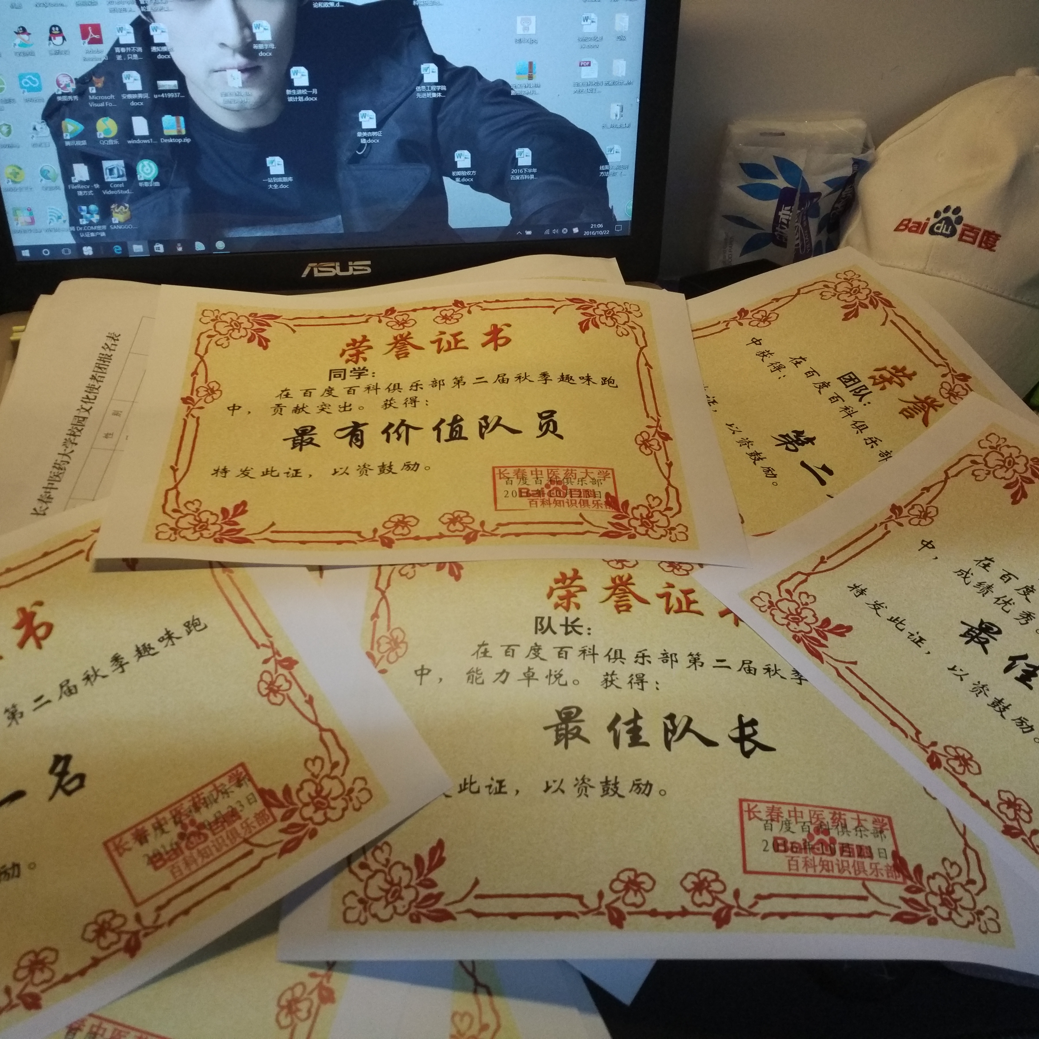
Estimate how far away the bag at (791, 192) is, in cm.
74.0
